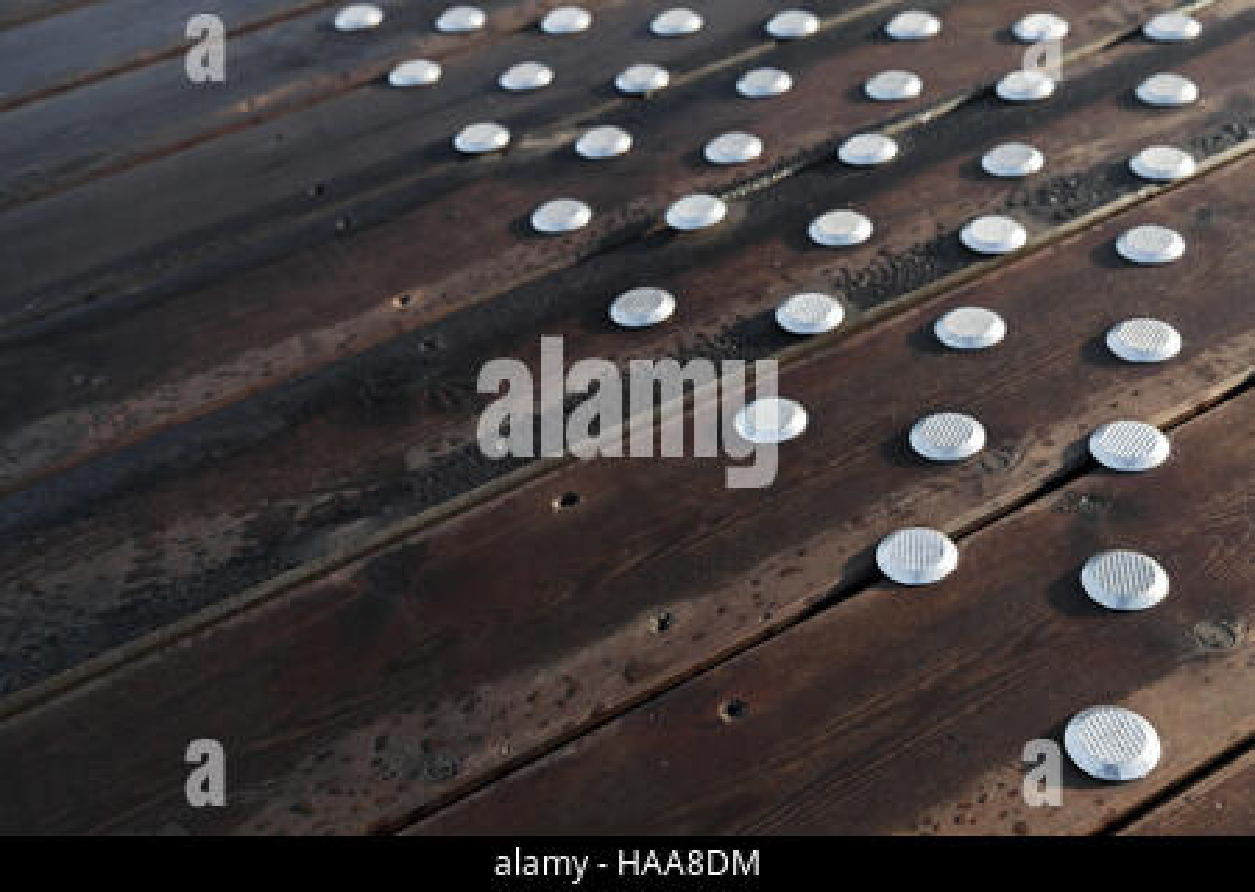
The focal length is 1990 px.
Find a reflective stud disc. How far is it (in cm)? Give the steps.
Position in the image: (1111, 742)
Endpoints: (1063, 731), (1158, 756)
Apparent span = sqrt((1158 - 1063)^2 + (756 - 731)^2) = 98 px
Actual span: about 3.5 cm
Depth = focal length * actual span / apparent span = 1990 * 3.5 / 98 = 71.1 cm
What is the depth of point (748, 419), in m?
0.87
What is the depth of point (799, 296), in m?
0.93
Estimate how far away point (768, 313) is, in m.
0.93
